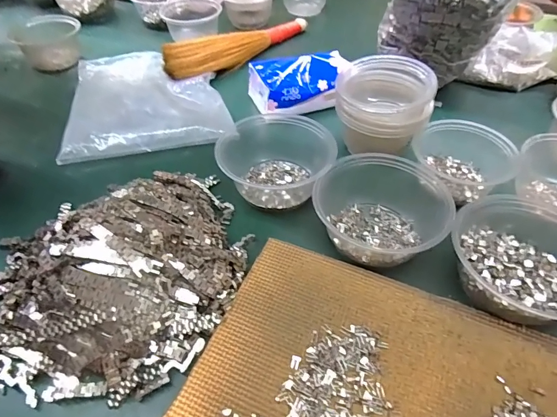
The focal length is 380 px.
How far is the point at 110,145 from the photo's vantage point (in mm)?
512

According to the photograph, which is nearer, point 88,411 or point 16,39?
point 88,411

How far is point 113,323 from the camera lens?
12.55 inches

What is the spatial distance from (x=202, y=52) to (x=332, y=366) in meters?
0.516

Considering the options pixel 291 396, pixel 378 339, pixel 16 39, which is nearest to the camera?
pixel 291 396

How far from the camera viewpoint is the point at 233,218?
448mm

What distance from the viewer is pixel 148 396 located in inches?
12.27

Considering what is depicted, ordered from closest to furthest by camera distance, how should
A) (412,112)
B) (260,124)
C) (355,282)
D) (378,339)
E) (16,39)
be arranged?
(378,339) < (355,282) < (412,112) < (260,124) < (16,39)

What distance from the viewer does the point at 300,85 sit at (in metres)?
0.551

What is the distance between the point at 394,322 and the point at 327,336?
0.213ft

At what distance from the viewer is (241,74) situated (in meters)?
0.676

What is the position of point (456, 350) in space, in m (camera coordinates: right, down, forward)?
(0.155, 0.123, 0.333)

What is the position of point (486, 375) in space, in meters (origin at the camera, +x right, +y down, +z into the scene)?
(0.173, 0.139, 0.319)

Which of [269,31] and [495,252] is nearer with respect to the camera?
[495,252]

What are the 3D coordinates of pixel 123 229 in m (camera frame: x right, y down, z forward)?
(-0.142, 0.019, 0.350)

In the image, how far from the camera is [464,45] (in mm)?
550

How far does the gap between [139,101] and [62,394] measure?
409 millimetres

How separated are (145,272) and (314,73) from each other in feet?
1.229

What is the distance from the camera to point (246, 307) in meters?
0.360

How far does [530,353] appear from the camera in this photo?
33.1 centimetres

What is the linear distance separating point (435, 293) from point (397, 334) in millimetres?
72

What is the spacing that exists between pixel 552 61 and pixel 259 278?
23.47 inches
